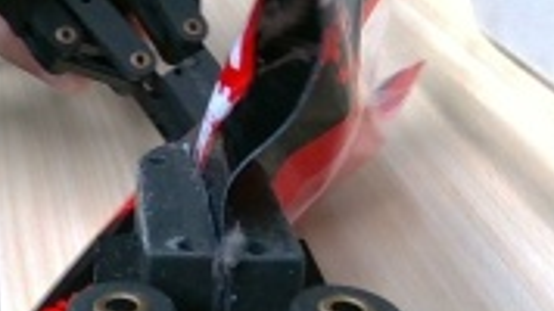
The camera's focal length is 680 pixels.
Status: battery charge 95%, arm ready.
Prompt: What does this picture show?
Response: It shows a close view of a black gripper with a red and clear plastic packet at its jaws, above a pale wooden surface.

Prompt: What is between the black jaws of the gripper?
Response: The edge of a shiny red and clear plastic packet is between the jaws.

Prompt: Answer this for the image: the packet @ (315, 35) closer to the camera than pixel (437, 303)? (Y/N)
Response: Y

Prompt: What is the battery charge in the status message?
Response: 95%

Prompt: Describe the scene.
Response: A black mechanical gripper is seen up close, with a crinkled plastic packet at its jaws. The packet has red, white and clear parts. Behind them is a pale surface with a wood grain, and more black jointed parts are at the top left.

